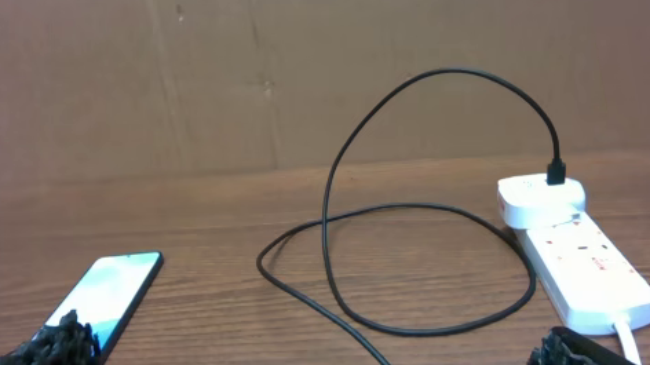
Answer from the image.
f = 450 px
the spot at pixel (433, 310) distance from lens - 35.2 cm
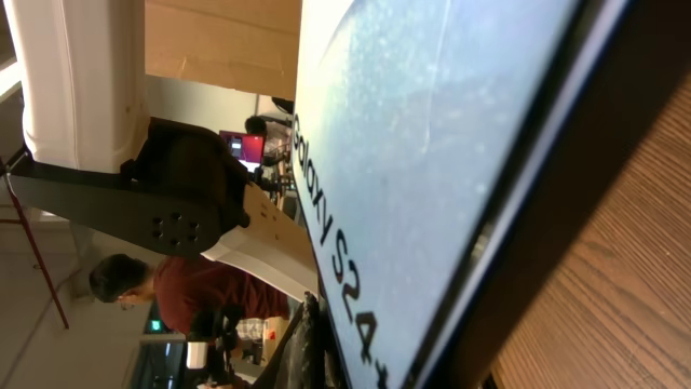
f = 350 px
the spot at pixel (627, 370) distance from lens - 26.2 cm
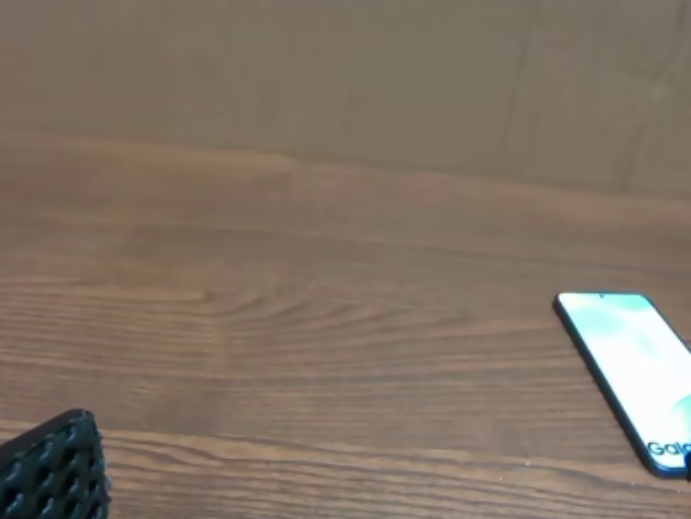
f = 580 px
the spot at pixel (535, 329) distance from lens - 39.9 cm
